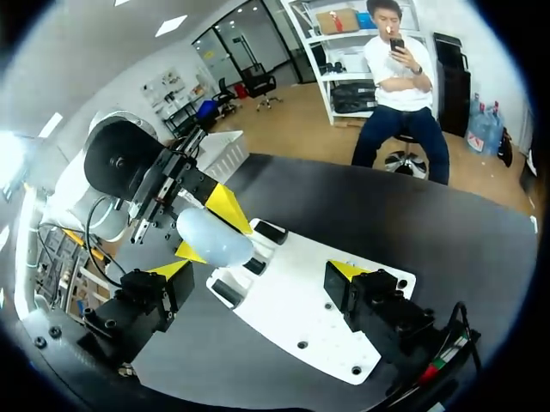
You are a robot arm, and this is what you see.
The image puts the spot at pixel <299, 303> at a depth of 21.3 cm.
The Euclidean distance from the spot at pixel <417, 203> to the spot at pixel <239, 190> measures 38.6 cm.
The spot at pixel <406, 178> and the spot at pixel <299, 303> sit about 28.6 cm from each other.
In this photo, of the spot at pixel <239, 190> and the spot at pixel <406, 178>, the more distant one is the spot at pixel <239, 190>.
